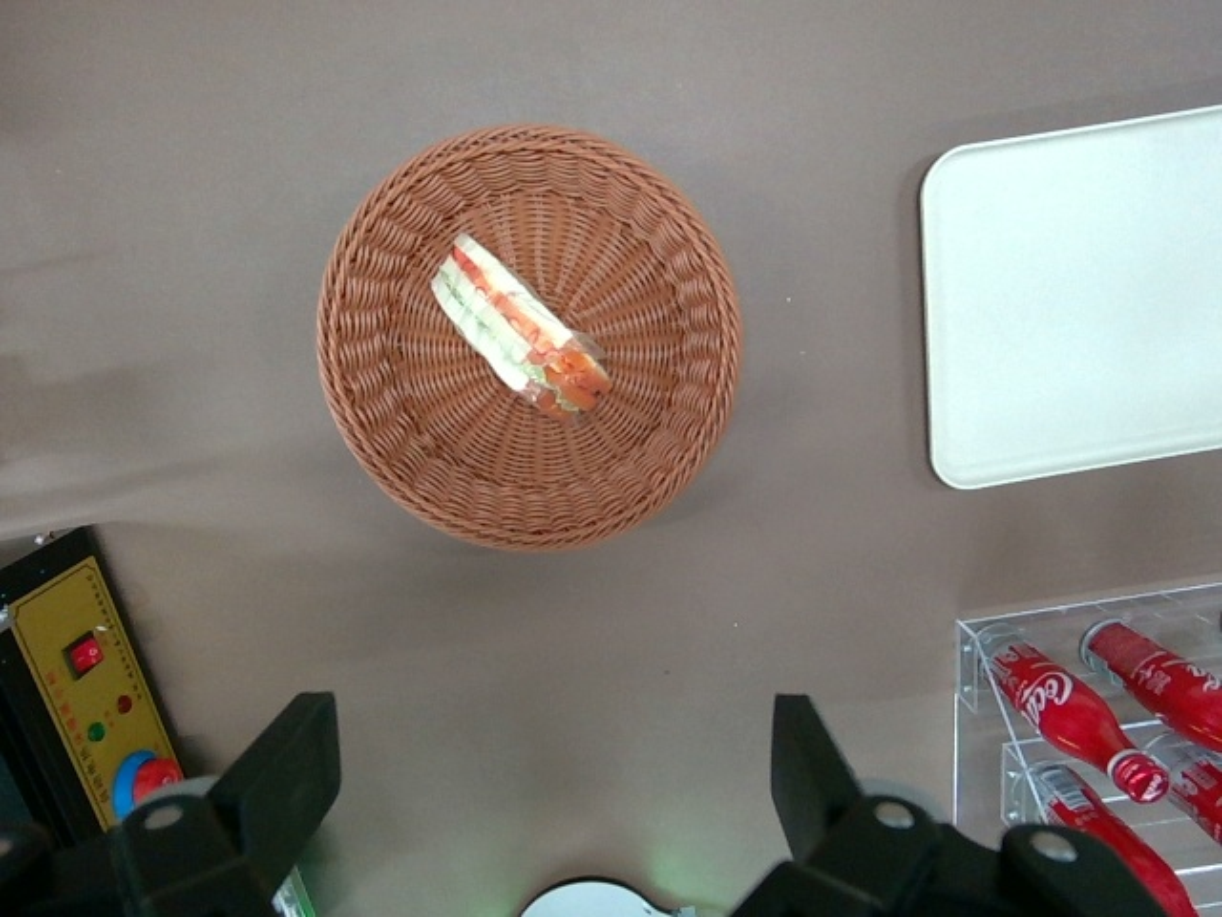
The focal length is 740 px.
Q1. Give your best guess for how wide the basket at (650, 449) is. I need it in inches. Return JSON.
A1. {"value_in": 11.4}

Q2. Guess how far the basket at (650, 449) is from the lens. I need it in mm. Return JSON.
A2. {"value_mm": 567}

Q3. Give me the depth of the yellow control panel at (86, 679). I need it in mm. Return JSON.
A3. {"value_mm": 542}

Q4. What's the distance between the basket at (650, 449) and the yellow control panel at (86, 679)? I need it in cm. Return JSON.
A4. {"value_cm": 45.0}

